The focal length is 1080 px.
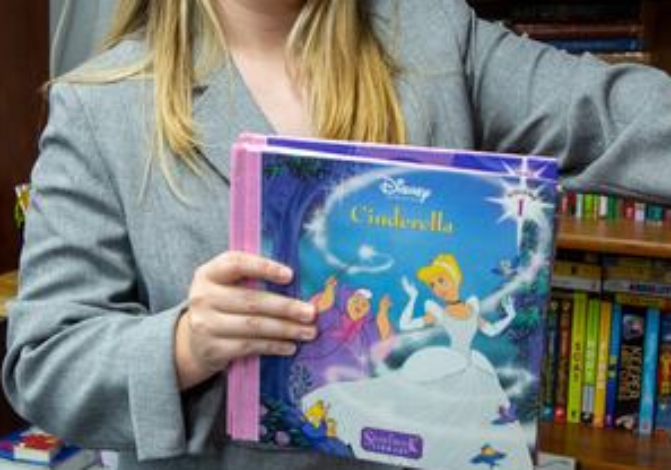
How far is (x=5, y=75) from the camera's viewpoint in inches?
90.0

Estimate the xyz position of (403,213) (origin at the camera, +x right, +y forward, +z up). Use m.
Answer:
(0.05, 0.81, 0.02)

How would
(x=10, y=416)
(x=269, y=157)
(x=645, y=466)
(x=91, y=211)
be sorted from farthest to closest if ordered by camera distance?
(x=10, y=416)
(x=645, y=466)
(x=91, y=211)
(x=269, y=157)

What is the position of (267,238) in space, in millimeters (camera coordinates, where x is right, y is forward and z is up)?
(-53, 839, -2)

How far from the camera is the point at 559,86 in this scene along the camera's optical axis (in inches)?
38.6

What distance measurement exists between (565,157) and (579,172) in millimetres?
20

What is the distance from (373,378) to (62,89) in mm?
410

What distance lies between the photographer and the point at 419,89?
1.01 meters

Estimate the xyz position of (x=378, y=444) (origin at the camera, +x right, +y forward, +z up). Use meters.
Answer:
(0.03, 0.86, -0.16)

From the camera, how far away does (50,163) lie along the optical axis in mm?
999

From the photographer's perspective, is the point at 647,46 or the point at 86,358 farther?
the point at 647,46

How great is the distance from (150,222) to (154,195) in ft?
0.08

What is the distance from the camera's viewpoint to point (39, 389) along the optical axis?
3.10ft

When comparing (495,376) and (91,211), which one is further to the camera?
(91,211)

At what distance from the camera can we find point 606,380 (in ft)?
6.57

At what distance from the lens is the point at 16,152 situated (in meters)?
2.34

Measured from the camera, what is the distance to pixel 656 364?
198 centimetres

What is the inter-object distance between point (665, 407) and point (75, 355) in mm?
1344

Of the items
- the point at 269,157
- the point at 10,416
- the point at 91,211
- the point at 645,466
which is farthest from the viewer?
the point at 10,416

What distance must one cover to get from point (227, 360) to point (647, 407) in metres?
1.30

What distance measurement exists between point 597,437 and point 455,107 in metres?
1.13

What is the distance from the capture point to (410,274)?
0.82m

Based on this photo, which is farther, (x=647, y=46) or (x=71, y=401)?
(x=647, y=46)
